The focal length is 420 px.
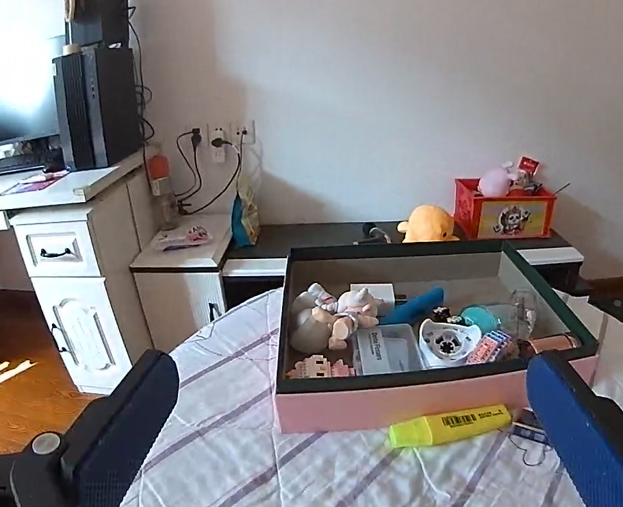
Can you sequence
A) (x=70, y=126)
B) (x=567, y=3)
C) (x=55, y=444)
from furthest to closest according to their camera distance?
1. (x=567, y=3)
2. (x=70, y=126)
3. (x=55, y=444)

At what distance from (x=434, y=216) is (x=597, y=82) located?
93.9 centimetres

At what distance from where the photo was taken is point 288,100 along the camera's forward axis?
1.40 m

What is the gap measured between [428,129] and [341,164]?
33.9 cm

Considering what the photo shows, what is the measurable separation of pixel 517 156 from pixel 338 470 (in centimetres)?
148.7

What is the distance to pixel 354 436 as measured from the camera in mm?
321

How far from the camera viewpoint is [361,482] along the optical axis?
277 millimetres

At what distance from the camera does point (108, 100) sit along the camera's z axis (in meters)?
1.13

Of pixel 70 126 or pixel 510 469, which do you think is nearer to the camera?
pixel 510 469

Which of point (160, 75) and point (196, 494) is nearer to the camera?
point (196, 494)

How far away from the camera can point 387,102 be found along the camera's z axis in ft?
4.56

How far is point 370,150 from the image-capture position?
1462mm

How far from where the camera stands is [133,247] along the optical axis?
1270 millimetres

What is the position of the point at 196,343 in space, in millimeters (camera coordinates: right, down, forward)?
(-125, 98, 439)

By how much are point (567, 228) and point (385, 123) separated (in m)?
0.92

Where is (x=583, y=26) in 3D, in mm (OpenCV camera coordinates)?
(1048, -882, 1212)

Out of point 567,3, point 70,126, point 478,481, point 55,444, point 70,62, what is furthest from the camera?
point 567,3

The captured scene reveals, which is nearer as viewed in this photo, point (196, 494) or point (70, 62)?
point (196, 494)

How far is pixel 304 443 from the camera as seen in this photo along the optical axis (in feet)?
1.04

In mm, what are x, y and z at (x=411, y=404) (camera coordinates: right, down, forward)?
(78, 121, 315)

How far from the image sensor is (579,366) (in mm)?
307

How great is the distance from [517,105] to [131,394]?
1620mm

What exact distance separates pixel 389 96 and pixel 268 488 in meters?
1.35
